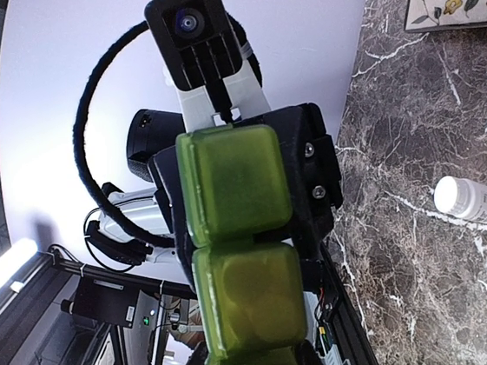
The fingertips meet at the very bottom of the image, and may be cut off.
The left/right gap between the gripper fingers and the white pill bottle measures 15.8 cm to the right.
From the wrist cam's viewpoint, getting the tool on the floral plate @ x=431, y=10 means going up.
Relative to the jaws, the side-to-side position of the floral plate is 22.6 cm to the right.
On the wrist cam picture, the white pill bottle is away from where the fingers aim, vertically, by 1.0 cm up.
